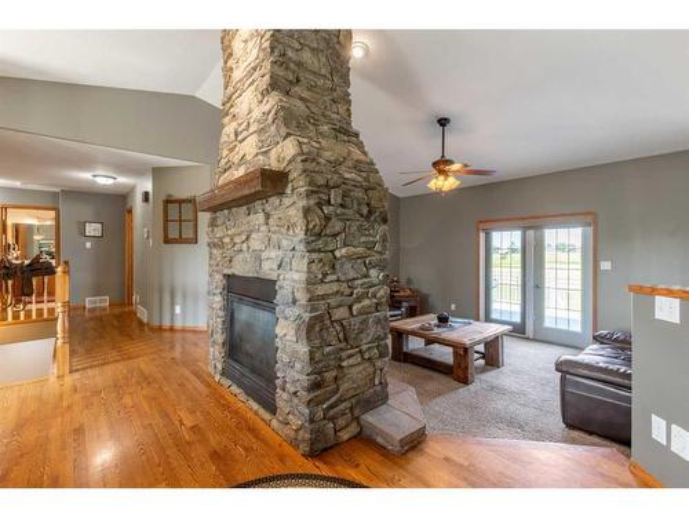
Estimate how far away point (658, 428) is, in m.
1.633
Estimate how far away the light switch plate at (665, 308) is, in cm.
157.8
